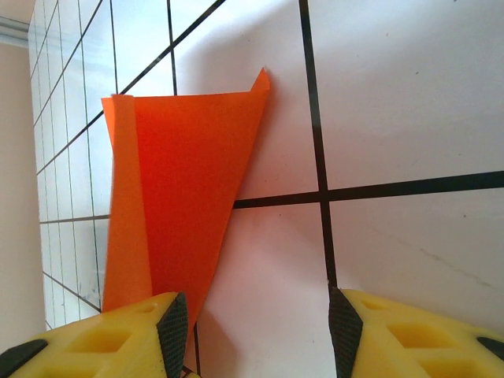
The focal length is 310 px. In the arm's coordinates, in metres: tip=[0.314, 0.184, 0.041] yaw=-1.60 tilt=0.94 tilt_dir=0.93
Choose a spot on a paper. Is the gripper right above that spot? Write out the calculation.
Paper: pixel (181, 197)
Where the gripper would land: (322, 286)
Offset right in the image ≈ -0.068 m
Offset up in the image ≈ 0.034 m
Image right, in the arm's axes = (cos(yaw), sin(yaw)) = (cos(-1.60), sin(-1.60)) = (-0.029, -1.000)
Image up, in the arm's axes = (-sin(yaw), cos(yaw)) = (1.000, -0.029)
Move = offset right * image right + offset up * image up = -0.068 * (-0.029, -1.000) + 0.034 * (1.000, -0.029) = (0.036, 0.067) m
New position = tip + move = (0.314, 0.184) + (0.036, 0.067) = (0.350, 0.251) m
Length of the move = sqrt(0.036^2 + 0.067^2) = 0.076 m
Lined up (within 0.02 m)? 0.076 >= 0.02, so no
